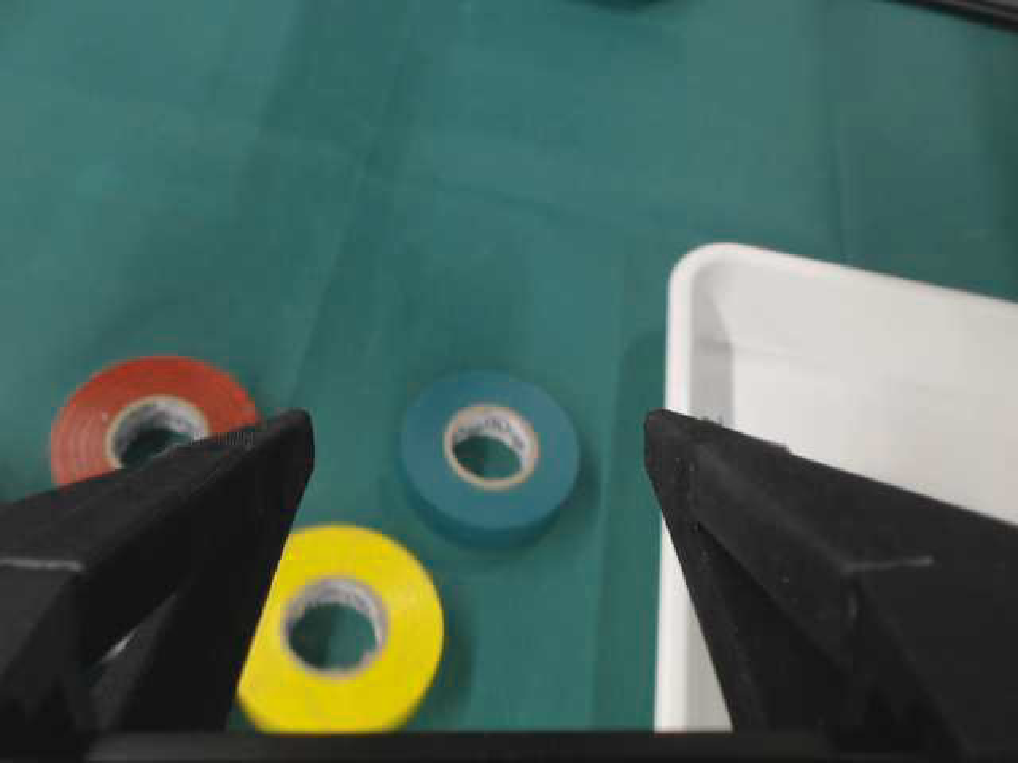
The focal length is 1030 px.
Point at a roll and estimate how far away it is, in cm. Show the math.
Pixel: (479, 509)
Opposite edges: (401, 459), (578, 459)
Apparent size = 578 − 401 = 177 px
Actual size ≈ 6.8 cm
Depth = focal length × actual size ÷ apparent size = 1030 × 6.8 ÷ 177 = 39.6 cm
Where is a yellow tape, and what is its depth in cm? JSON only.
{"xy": [288, 695], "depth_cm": 33.1}
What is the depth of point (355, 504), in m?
0.392
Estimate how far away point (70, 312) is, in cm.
41.8
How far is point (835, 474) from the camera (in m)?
0.114
